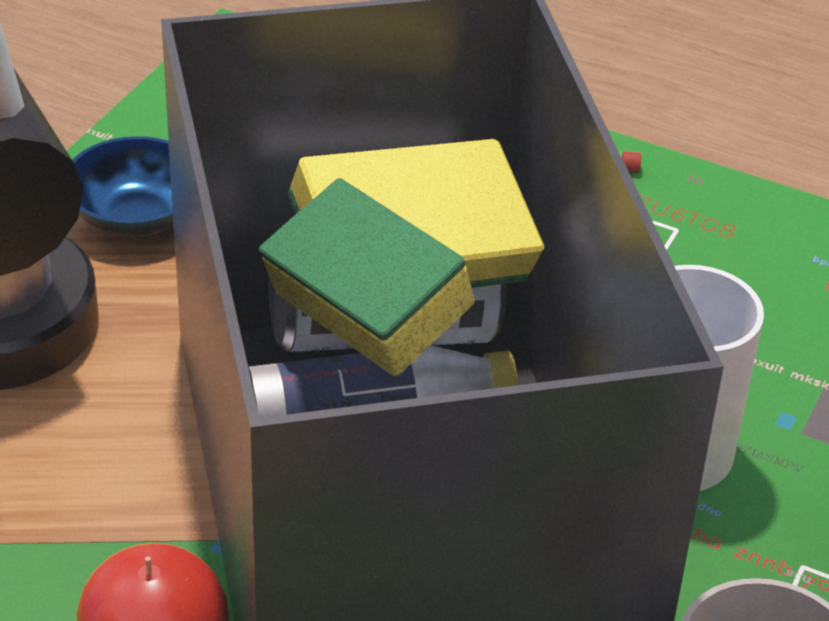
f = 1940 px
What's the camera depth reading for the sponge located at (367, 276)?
89.5 cm
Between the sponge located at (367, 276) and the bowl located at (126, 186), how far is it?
38.3 cm
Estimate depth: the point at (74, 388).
110.3 cm
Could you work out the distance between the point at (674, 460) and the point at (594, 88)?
213.6 cm
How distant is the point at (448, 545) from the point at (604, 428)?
8.9 cm
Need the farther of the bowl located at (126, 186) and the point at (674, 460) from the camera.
The bowl located at (126, 186)
